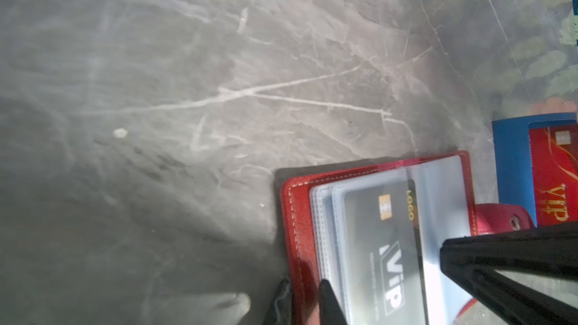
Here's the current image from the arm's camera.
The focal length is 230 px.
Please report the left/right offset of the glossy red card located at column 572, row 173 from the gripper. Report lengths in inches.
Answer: 8.5 in to the right
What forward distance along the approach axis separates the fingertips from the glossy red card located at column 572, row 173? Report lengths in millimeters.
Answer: 105 mm
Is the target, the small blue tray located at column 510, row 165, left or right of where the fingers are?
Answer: right
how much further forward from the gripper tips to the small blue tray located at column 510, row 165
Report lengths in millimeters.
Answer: 119 mm
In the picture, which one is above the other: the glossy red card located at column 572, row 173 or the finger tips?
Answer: the glossy red card located at column 572, row 173
